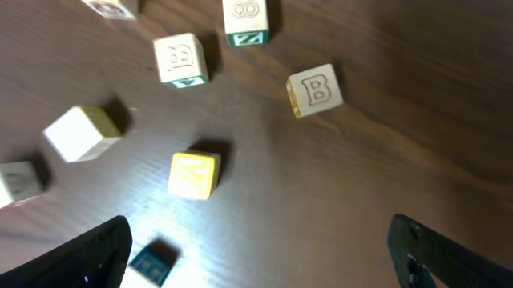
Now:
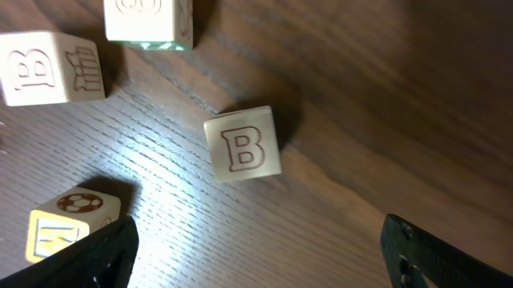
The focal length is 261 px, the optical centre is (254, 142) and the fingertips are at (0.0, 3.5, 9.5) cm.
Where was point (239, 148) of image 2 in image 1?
[314, 89]
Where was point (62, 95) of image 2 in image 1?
[197, 71]
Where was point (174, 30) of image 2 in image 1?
[267, 23]
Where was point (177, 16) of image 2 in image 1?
[266, 16]
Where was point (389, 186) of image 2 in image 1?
[411, 119]
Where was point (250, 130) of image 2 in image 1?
[319, 77]
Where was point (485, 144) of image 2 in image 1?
[474, 82]
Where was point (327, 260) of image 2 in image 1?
[375, 181]
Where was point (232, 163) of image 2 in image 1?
[310, 100]
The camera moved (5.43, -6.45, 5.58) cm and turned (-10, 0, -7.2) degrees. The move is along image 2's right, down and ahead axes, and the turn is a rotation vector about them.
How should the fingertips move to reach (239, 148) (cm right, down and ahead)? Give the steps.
Same point in image 1: (314, 89)
Lens distortion: small
Without the rotation = (314, 89) rotated by (10, 0, 7.2) degrees = (326, 48)
Parallax in y = 48 - 148 = -100 px
Pixels from centre = 48 - 142 = -94 px
Depth = (focal length * move down - pixels from centre * move ahead) / parallax = (261 * (-6.45) - (-94) * 5.58) / (-100) = (-1683.45 - (-524.52)) / (-100) = -1158.93 / (-100) = 11.6 cm
Right of the camera = (x - centre x) * depth / focal length = (239 - 254) * 11.6 / 261 = -0.7 cm
Down from the camera = (y - centre y) * depth / focal length = (148 - 142) * 11.6 / 261 = 0.3 cm
Offset = (right, down, depth) - fingertips = (-0.7, 0.3, 11.6) - (0.0, 3.5, 9.5) = (-0.7, -3.2, 2.1) cm
Between the fingers? no
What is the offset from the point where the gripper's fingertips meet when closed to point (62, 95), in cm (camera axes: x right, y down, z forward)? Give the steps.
Same point in image 1: (197, 71)
Lens distortion: small
Without the rotation = (197, 71) rotated by (10, 0, 7.2) degrees = (206, 12)
Parallax in x = 206 - 62 = 144 px
Pixels from centre = 206 - 254 = -48 px
Depth = (focal length * move right - pixels from centre * move ahead) / parallax = (261 * 5.43 - (-48) * 5.58) / 144 = (1417.23 - (-267.84)) / 144 = 1685.07 / 144 = 11.7 cm
Right of the camera = (x - centre x) * depth / focal length = (62 - 254) * 11.7 / 261 = -8.6 cm
Down from the camera = (y - centre y) * depth / focal length = (95 - 142) * 11.7 / 261 = -2.1 cm
Offset = (right, down, depth) - fingertips = (-8.6, -2.1, 11.7) - (0.0, 3.5, 9.5) = (-8.6, -5.6, 2.2) cm
Between the fingers? no
